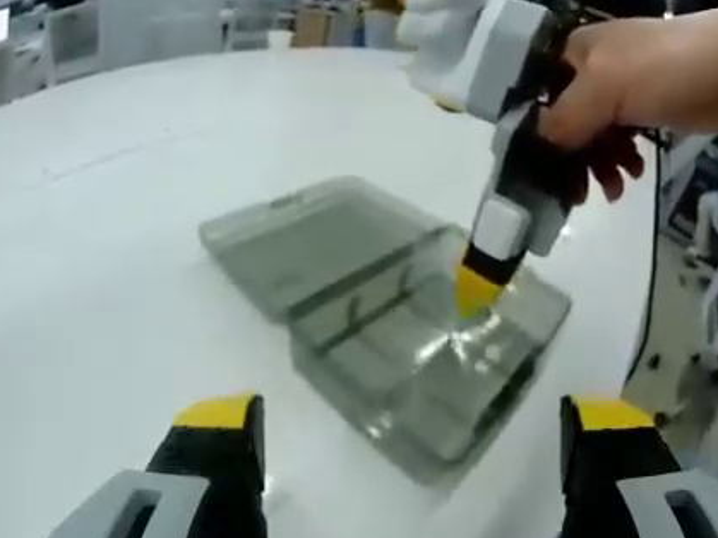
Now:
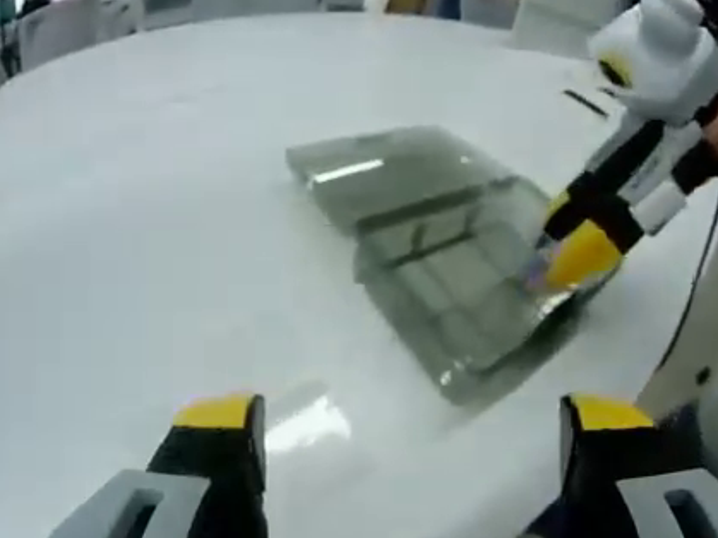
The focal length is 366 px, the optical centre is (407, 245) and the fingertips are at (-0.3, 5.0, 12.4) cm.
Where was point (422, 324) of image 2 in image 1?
[376, 409]
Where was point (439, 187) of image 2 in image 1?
[371, 252]
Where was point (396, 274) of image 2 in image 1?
[336, 357]
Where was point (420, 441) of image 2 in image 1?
[402, 530]
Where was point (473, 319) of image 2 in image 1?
[428, 391]
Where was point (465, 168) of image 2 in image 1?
[392, 225]
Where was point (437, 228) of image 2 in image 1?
[372, 295]
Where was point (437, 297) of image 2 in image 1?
[385, 374]
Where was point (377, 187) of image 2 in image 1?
[301, 260]
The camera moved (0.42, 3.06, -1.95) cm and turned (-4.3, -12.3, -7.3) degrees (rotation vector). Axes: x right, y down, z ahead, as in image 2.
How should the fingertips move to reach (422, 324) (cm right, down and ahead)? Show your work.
Same point in image 1: (376, 409)
Lens distortion: too large to triangulate
Depth ≈ 19.6 cm
Right of the camera = (x − centre x) × depth ÷ focal length = (422 − 407) × 19.6 ÷ 366 = 0.8 cm
Down from the camera = (y − centre y) × depth ÷ focal length = (324 − 245) × 19.6 ÷ 366 = 4.2 cm
From the fingertips = (right, down, depth) − fingertips = (0.8, 4.2, 19.6) − (-0.3, 5.0, 12.4) = (1.1, -0.8, 7.2) cm
Between the fingers? no
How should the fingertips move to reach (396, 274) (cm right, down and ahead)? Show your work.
Same point in image 1: (336, 357)
Lens distortion: too large to triangulate
Depth ≈ 19.8 cm
Right of the camera = (x − centre x) × depth ÷ focal length = (396 − 407) × 19.8 ÷ 366 = -0.6 cm
Down from the camera = (y − centre y) × depth ÷ focal length = (274 − 245) × 19.8 ÷ 366 = 1.6 cm
From the fingertips = (right, down, depth) − fingertips = (-0.6, 1.6, 19.8) − (-0.3, 5.0, 12.4) = (-0.3, -3.4, 7.4) cm
Between the fingers? no
